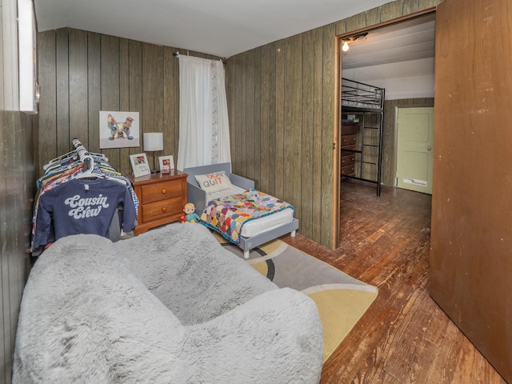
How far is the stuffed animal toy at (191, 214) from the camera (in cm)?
356.6
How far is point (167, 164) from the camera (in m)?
3.865
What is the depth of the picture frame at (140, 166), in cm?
359.4
